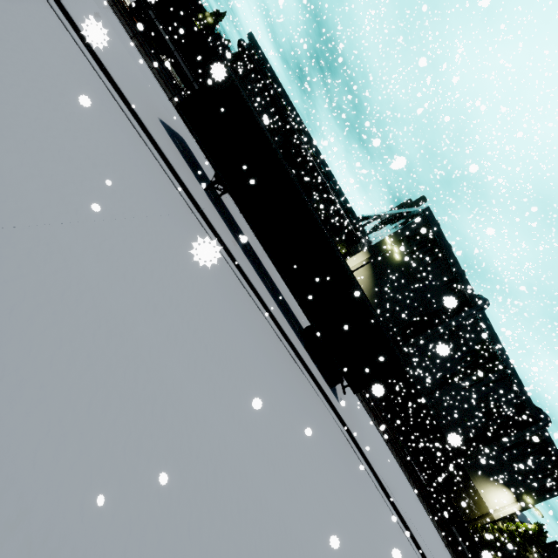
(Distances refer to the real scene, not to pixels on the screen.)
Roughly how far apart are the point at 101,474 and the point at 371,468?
13.2m

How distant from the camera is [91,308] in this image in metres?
3.80

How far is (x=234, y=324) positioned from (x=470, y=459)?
41720 millimetres

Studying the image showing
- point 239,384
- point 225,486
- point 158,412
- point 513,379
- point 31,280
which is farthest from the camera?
point 513,379

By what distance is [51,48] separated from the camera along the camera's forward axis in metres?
7.04

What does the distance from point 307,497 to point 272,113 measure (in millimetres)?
43060

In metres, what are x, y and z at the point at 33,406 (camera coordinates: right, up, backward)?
(-2.28, -1.19, -2.59)

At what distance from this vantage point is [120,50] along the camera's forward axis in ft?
41.8

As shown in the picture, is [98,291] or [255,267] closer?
[98,291]

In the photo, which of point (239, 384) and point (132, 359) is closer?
point (132, 359)

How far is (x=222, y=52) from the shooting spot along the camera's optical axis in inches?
3059

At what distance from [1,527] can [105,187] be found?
554 cm

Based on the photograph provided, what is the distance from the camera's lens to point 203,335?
6.06 meters

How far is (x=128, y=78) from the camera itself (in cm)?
1127

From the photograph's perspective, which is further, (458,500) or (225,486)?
(458,500)

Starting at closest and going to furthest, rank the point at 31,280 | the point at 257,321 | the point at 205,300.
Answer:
1. the point at 31,280
2. the point at 205,300
3. the point at 257,321

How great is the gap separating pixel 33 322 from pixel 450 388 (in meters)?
41.2

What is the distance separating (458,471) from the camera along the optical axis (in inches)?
1452

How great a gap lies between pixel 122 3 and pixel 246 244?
23.9 metres

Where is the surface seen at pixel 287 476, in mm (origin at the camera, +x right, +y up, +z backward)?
(179, -4258, -6016)

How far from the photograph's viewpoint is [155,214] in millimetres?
7254

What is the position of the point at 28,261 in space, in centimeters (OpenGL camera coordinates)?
(-300, 21, -334)

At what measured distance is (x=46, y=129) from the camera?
507 cm
